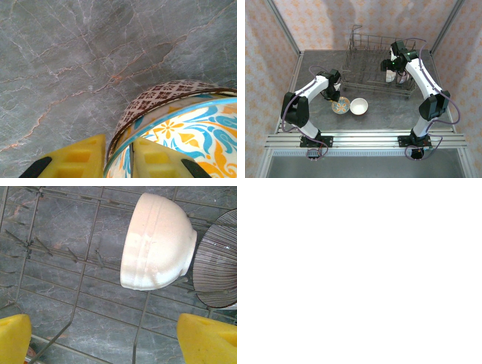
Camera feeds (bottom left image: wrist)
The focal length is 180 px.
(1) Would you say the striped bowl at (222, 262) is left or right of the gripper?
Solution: right
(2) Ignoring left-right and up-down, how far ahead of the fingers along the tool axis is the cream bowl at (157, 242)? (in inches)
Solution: 3.2
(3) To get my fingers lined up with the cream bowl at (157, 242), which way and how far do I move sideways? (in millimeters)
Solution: right by 49
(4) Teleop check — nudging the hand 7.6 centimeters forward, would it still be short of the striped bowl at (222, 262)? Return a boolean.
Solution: True
